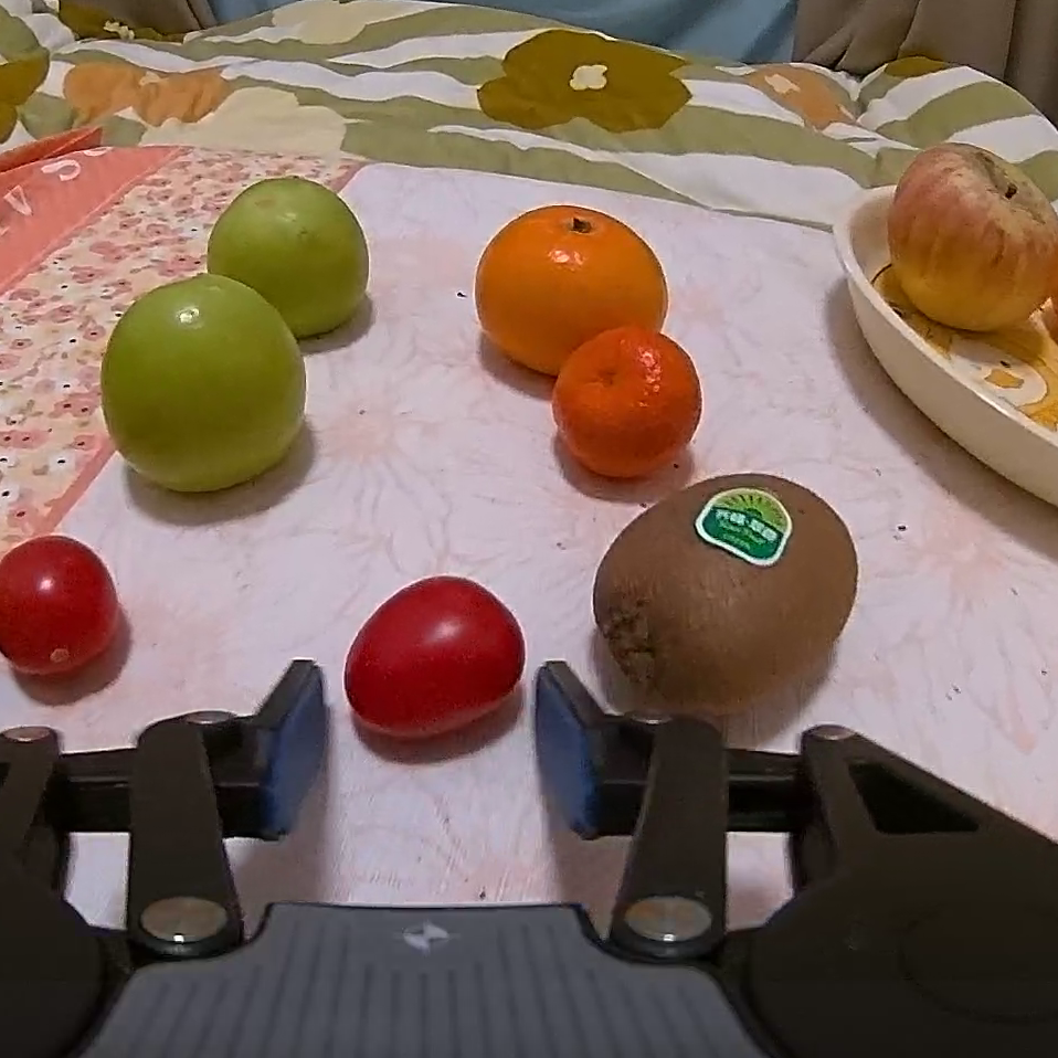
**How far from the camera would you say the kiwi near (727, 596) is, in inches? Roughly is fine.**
Roughly 6 inches.

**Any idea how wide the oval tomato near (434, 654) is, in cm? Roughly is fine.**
Roughly 4 centimeters.

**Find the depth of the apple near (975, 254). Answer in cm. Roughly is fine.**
Roughly 22 centimeters from the viewpoint.

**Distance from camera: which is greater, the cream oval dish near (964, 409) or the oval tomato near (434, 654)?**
The more distant is the cream oval dish.

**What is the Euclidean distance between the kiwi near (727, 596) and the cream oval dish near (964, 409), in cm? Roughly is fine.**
approx 12 centimeters

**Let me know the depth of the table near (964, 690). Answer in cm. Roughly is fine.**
About 16 centimeters from the camera.

